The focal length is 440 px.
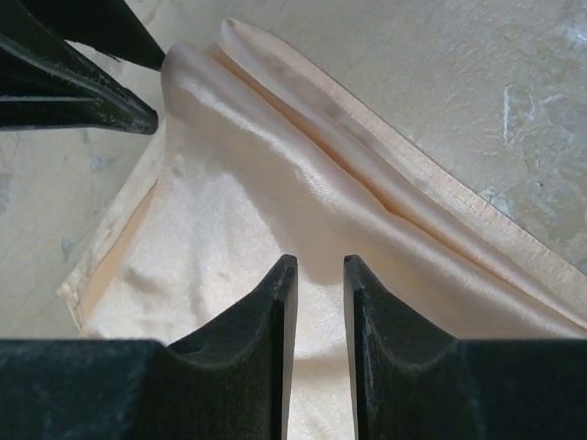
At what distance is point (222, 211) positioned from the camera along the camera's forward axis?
24.6 cm

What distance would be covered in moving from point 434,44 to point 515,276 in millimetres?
102

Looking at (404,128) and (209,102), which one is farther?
(209,102)

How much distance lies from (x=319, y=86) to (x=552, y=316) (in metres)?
0.144

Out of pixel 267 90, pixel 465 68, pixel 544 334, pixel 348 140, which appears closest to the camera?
pixel 544 334

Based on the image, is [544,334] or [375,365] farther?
[544,334]

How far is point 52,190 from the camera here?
349mm

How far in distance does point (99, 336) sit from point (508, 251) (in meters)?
0.265

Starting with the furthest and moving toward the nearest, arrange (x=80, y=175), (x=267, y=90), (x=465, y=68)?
(x=80, y=175) > (x=267, y=90) > (x=465, y=68)

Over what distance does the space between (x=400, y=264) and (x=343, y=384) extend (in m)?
0.063

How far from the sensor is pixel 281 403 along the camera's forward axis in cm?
10.6

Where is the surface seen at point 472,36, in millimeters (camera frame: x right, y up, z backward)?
(74, 76, -176)

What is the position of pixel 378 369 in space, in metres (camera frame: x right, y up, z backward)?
(0.013, -0.023, -0.068)

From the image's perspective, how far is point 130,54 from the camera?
0.229 metres

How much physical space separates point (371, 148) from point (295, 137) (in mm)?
39

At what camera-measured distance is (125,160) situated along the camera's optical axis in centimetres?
30.0

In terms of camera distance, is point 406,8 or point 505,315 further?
point 406,8

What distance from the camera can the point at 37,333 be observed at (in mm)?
353

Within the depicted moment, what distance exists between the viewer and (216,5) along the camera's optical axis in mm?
258

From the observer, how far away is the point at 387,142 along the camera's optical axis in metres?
0.195

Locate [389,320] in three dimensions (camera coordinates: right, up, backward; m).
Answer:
(0.019, -0.020, -0.087)

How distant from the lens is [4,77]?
17.8 cm

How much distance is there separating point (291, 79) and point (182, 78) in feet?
0.221
